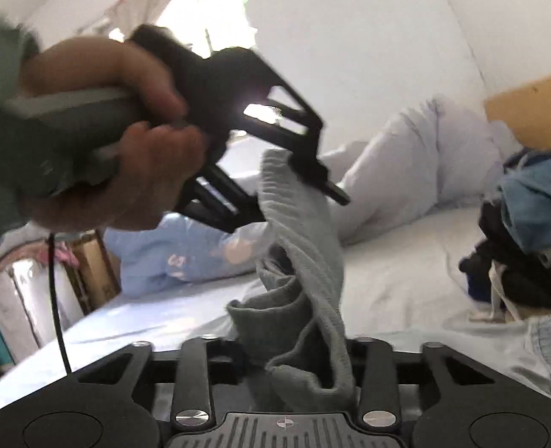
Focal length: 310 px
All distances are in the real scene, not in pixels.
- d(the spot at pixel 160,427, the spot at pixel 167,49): 17 centimeters
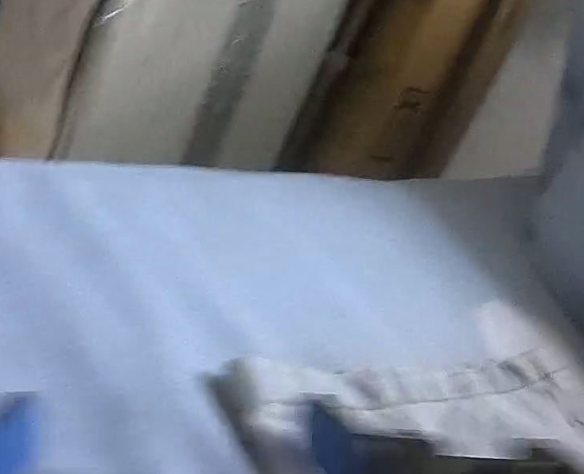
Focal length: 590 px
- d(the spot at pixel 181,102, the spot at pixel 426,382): 50 centimeters
